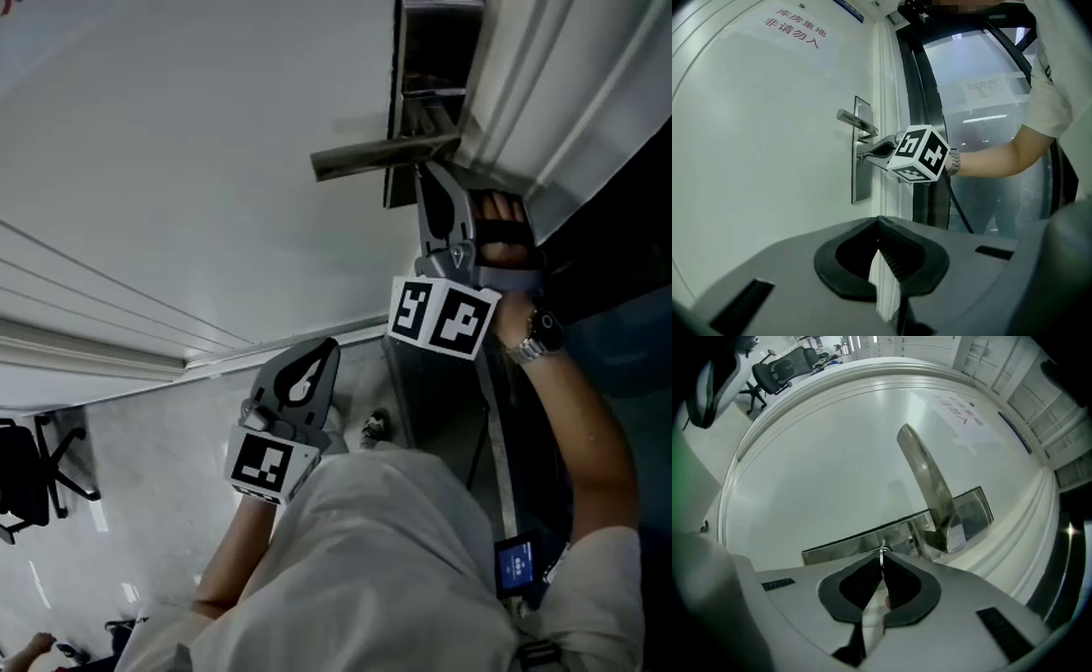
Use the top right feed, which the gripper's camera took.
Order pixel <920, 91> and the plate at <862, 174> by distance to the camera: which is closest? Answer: The plate at <862, 174> is the nearer one.
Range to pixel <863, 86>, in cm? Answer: 34.2 centimeters.
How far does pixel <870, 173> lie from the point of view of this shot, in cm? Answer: I'd say 34.7 centimeters.
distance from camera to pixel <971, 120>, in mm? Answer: The camera is 520 millimeters from pixel <971, 120>.
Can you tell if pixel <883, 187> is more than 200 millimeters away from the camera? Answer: yes
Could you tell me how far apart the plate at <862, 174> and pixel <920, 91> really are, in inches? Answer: Just about 25.7 inches.
